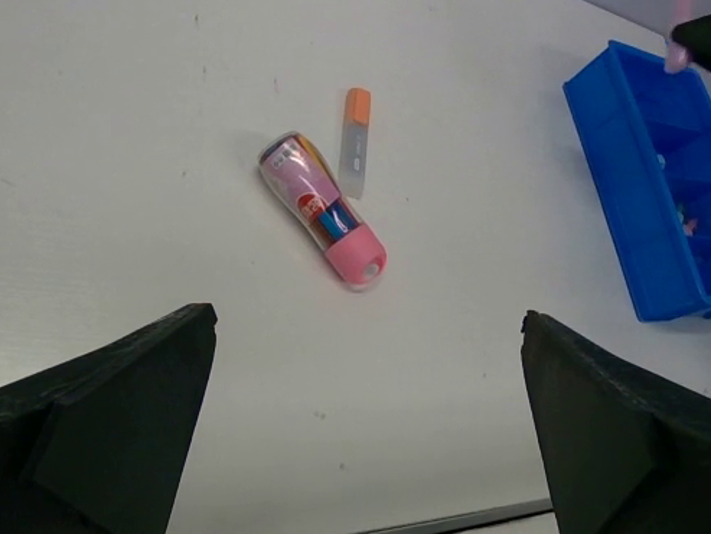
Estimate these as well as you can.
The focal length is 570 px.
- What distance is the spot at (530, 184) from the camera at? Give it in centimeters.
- I'd estimate 63.2 centimeters.
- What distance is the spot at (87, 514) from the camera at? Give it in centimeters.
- I'd estimate 9.2 centimeters.
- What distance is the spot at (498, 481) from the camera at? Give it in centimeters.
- I'd estimate 47.0 centimeters.
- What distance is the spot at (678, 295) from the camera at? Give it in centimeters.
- I'd estimate 58.7 centimeters.
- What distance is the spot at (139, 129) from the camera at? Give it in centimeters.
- I'd estimate 44.1 centimeters.
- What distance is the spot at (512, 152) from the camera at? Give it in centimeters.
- I'd estimate 63.8 centimeters.
